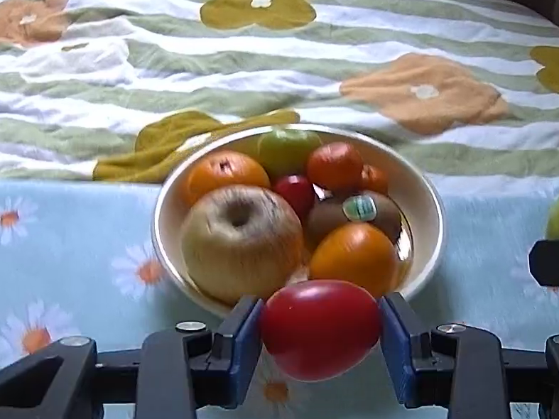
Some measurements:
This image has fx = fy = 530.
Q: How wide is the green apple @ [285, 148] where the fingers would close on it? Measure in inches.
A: 1.5 inches
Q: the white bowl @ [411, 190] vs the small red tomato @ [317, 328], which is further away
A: the white bowl
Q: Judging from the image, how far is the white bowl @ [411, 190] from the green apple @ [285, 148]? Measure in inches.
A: 3.9 inches
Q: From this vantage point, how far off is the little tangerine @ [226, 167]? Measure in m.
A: 0.361 metres
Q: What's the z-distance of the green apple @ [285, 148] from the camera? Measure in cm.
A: 38.6 centimetres
